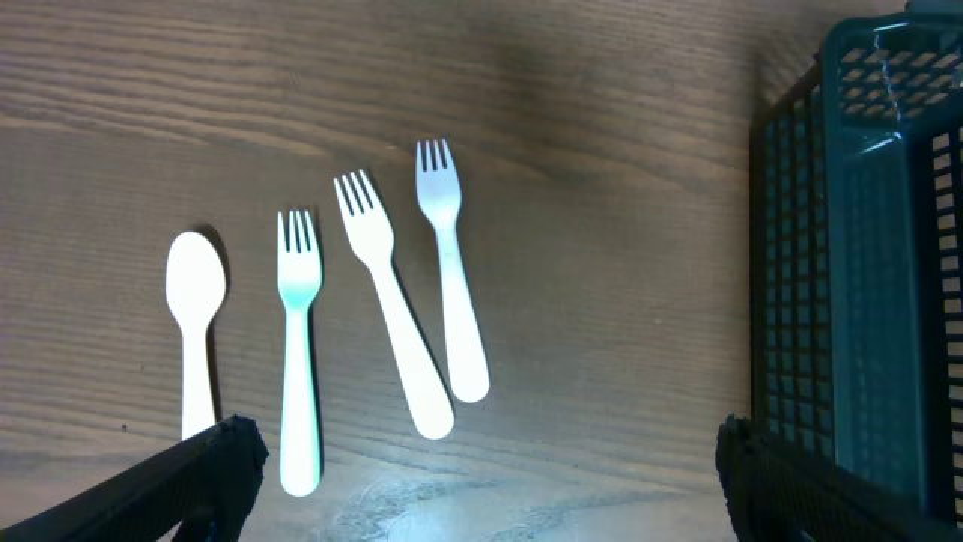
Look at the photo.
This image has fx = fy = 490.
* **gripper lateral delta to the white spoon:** left by 17 cm
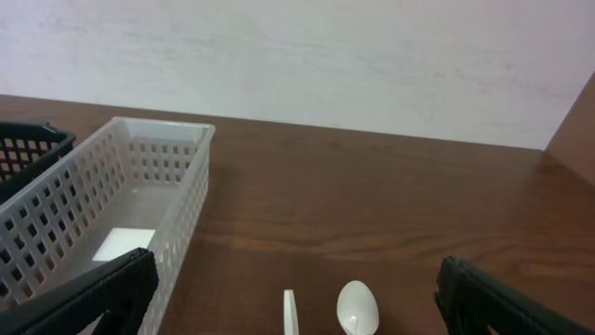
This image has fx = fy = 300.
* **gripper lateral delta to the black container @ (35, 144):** left by 28 cm
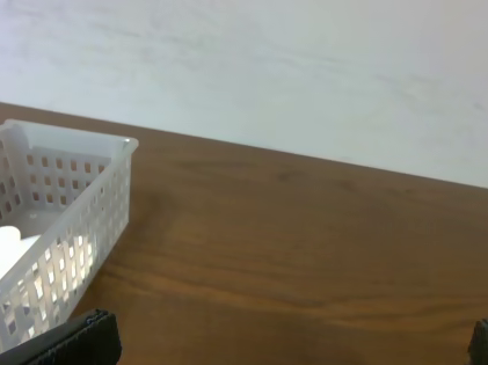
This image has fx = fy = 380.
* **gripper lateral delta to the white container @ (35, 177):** left by 26 cm
